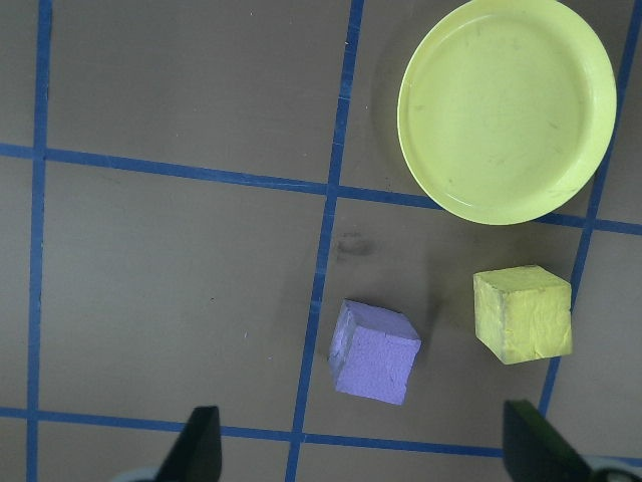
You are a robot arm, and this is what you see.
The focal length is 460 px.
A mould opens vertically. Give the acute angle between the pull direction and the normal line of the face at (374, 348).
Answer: 2°.
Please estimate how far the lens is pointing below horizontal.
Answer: 78°.
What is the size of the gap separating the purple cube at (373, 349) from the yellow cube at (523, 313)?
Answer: 6.6 centimetres.
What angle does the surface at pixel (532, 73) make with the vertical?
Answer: 88°.
